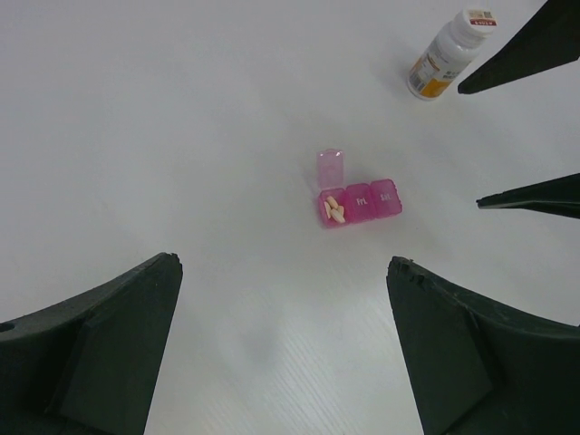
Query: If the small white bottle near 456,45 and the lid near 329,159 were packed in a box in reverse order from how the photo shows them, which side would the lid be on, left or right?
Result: Right
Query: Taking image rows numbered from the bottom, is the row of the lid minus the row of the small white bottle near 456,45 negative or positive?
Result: Negative
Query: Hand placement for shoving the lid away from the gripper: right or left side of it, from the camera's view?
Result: Left
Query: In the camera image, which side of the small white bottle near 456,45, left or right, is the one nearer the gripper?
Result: Left
